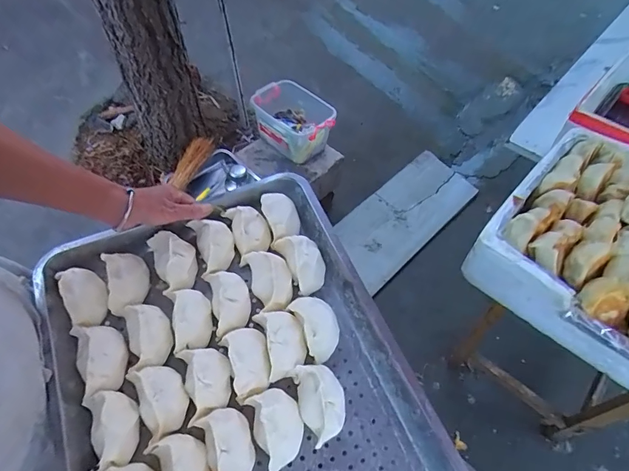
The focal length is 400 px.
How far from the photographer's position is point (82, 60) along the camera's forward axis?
67.22 inches

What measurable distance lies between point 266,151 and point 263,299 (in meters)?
1.022

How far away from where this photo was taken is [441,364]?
1.314m

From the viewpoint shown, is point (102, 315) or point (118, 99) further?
point (118, 99)

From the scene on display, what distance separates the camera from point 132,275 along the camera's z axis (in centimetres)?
53.4

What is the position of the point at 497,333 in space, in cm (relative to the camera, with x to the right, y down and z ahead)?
(61.1, 32.8, 132.7)

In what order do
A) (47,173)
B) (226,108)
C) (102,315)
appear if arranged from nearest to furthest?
(47,173), (102,315), (226,108)

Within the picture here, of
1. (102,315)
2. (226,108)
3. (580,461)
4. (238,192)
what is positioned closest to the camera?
(102,315)

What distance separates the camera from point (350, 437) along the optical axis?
0.481 m

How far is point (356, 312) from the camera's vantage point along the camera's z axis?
54.1 centimetres

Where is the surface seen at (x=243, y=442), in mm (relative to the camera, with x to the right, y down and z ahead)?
(-79, 231, 444)

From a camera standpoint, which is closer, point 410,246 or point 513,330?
point 513,330

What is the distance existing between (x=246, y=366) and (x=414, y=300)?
1072 millimetres

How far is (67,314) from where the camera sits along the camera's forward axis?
517 millimetres

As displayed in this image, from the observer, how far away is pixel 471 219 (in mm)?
1622

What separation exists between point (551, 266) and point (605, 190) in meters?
0.199

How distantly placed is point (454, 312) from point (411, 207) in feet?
1.545

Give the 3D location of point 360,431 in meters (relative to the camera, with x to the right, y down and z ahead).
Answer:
(0.057, 0.240, 0.485)

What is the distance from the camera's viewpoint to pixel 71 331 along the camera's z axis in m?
0.502

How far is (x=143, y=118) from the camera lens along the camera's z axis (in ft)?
4.383

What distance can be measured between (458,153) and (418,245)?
23.28 inches

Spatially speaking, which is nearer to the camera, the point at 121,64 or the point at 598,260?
the point at 598,260

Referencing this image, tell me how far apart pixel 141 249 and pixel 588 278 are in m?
0.682
